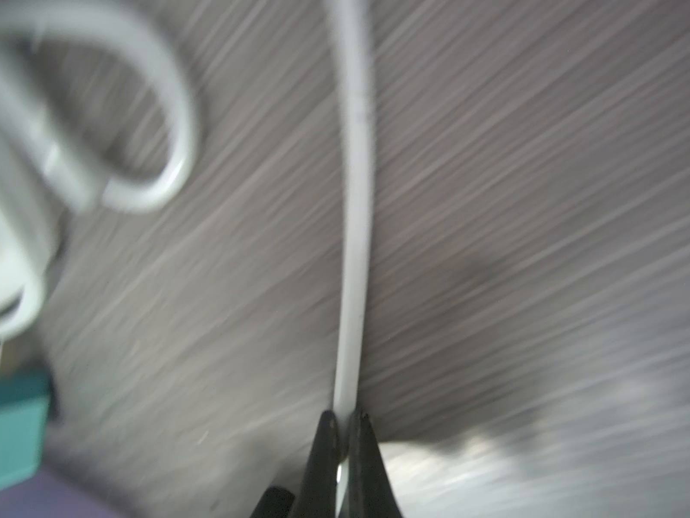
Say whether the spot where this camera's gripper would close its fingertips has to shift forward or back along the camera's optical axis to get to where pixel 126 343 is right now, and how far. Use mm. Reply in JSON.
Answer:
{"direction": "forward", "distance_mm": 34}

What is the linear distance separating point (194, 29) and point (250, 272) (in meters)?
0.068

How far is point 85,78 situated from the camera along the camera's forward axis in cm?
9.7

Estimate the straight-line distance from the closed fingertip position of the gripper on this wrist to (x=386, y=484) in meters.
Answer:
0.030

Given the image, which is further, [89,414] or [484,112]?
[89,414]

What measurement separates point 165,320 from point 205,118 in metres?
0.074

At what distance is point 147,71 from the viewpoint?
0.092 m

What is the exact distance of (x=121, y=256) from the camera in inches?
4.56

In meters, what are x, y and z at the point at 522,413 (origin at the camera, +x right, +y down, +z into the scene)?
(0.049, 0.040, 0.078)

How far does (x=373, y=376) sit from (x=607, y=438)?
62mm

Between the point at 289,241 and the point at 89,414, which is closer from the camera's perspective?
the point at 289,241

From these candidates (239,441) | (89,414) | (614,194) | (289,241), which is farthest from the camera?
(89,414)

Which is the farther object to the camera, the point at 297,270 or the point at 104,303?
the point at 104,303

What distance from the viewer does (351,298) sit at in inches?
3.39

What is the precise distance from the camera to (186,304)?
11.1cm

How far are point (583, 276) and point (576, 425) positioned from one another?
37mm

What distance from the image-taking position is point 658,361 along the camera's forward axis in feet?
0.213

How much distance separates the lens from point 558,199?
0.217 feet

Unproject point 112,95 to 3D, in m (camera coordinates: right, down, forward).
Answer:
(-0.075, -0.049, 0.096)

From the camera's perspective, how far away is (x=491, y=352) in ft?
0.256

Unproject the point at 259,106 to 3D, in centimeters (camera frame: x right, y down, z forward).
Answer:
(-2.5, -4.1, 8.5)

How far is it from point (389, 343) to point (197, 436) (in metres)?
0.097

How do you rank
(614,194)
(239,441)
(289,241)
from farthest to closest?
(239,441) → (289,241) → (614,194)

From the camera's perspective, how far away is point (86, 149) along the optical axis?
10.1 cm

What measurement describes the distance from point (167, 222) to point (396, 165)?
0.082 m

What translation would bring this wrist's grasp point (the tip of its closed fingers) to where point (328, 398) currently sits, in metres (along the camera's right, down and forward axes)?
(-0.009, -0.007, 0.005)

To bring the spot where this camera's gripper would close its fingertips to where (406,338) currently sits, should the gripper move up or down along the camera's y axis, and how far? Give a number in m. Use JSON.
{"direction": "up", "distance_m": 0.029}
